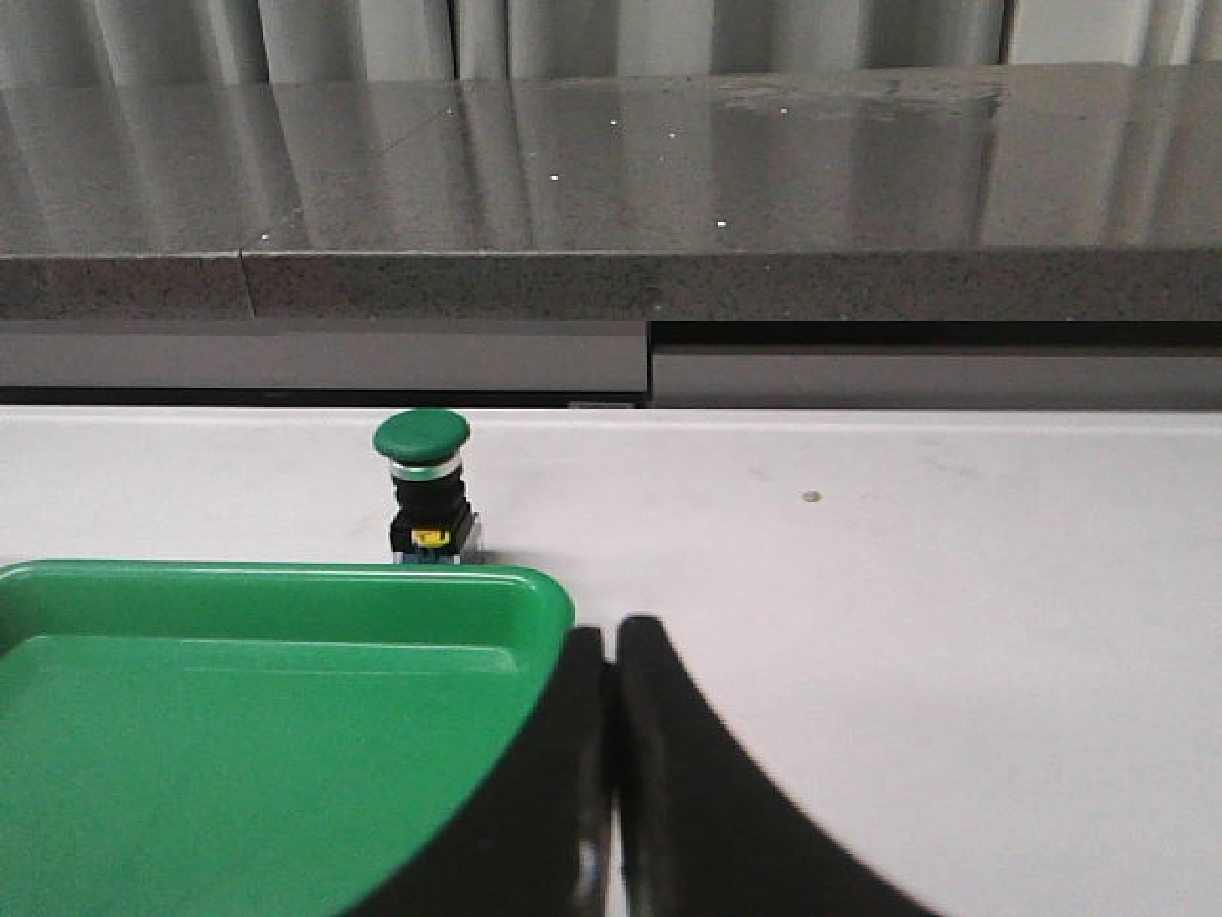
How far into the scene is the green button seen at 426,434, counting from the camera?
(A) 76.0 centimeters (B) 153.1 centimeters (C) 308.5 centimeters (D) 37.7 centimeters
(D) 37.7 centimeters
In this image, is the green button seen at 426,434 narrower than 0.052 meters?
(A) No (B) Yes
(B) Yes
